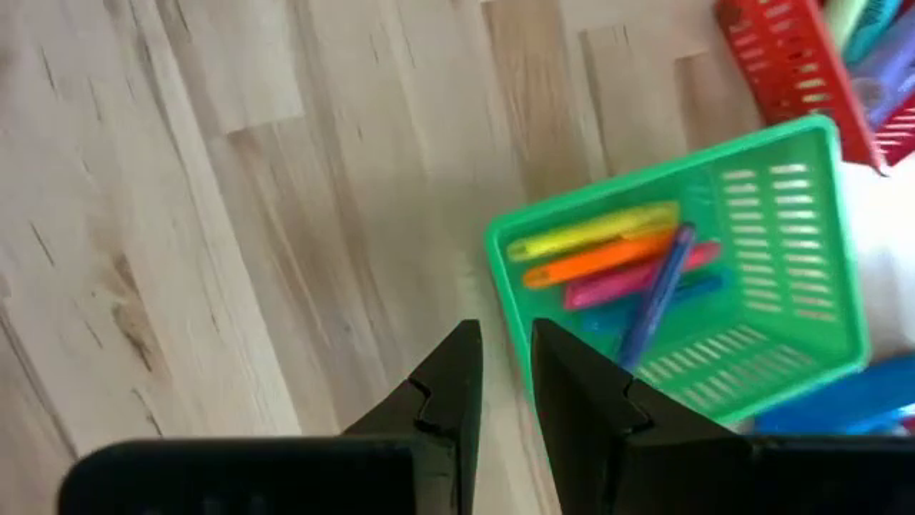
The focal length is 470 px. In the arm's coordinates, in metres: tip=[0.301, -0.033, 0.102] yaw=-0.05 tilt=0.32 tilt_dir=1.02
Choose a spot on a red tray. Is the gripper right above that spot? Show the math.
Red tray: at (777, 35)
Spot straight below the gripper: (452, 277)
Offset right in the image ≈ 0.140 m
Offset up in the image ≈ 0.109 m
Image right, in the arm's axes = (cos(yaw), sin(yaw)) = (cos(-0.05), sin(-0.05)) = (0.999, -0.050)
Image up, in the arm's axes = (-sin(yaw), cos(yaw)) = (0.050, 0.999)
Move = offset right * image right + offset up * image up = 0.140 * (0.999, -0.050) + 0.109 * (0.050, 0.999) = (0.145, 0.102) m
Goal = tip + move = (0.301, -0.033) + (0.145, 0.102) = (0.446, 0.069) m
Distance to move = sqrt(0.145^2 + 0.102^2) = 0.177 m
Lined up (within 0.02 m)? 0.177 >= 0.02, so no
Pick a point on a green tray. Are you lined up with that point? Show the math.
Green tray: at (761, 341)
Spot straight below the gripper: (452, 277)
Offset right in the image ≈ 0.155 m
Offset up in the image ≈ -0.033 m
Image right, in the arm's axes = (cos(yaw), sin(yaw)) = (cos(-0.05), sin(-0.05)) = (0.999, -0.050)
Image up, in the arm's axes = (-sin(yaw), cos(yaw)) = (0.050, 0.999)
Move = offset right * image right + offset up * image up = 0.155 * (0.999, -0.050) + (-0.033) * (0.050, 0.999) = (0.153, -0.041) m
Goal = tip + move = (0.301, -0.033) + (0.153, -0.041) = (0.454, -0.074) m
Distance to move = sqrt(0.153^2 + (-0.041)^2) = 0.158 m
Lined up (within 0.02 m)? 0.158 >= 0.02, so no
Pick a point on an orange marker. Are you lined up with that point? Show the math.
Orange marker: at (624, 251)
Spot straight below the gripper: (452, 277)
Offset right in the image ≈ 0.080 m
Offset up in the image ≈ 0.012 m
Image right, in the arm's axes = (cos(yaw), sin(yaw)) = (cos(-0.05), sin(-0.05)) = (0.999, -0.050)
Image up, in the arm's axes = (-sin(yaw), cos(yaw)) = (0.050, 0.999)
Move = offset right * image right + offset up * image up = 0.080 * (0.999, -0.050) + 0.012 * (0.050, 0.999) = (0.081, 0.008) m
Goal = tip + move = (0.301, -0.033) + (0.081, 0.008) = (0.382, -0.025) m
Distance to move = sqrt(0.081^2 + 0.008^2) = 0.081 m
Lined up (within 0.02 m)? 0.081 >= 0.02, so no
